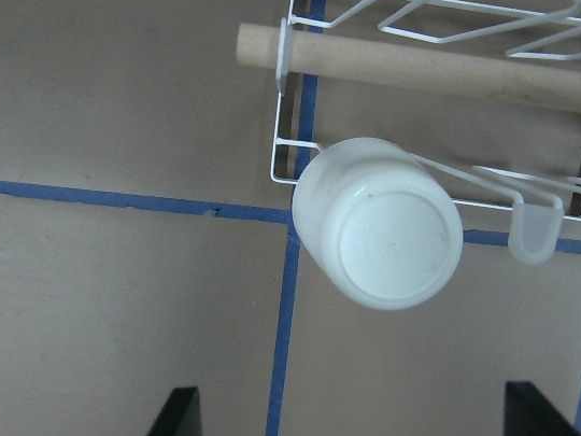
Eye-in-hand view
What's the 3D distance the wooden rod seen at (450, 69) to the spot at (525, 123)? Roughly is fine.
roughly 206 mm
How far is the spot at (263, 272) from where the picture was taken? Roughly is fine.
roughly 362 mm
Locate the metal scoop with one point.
This image doesn't seem to have a metal scoop in it.
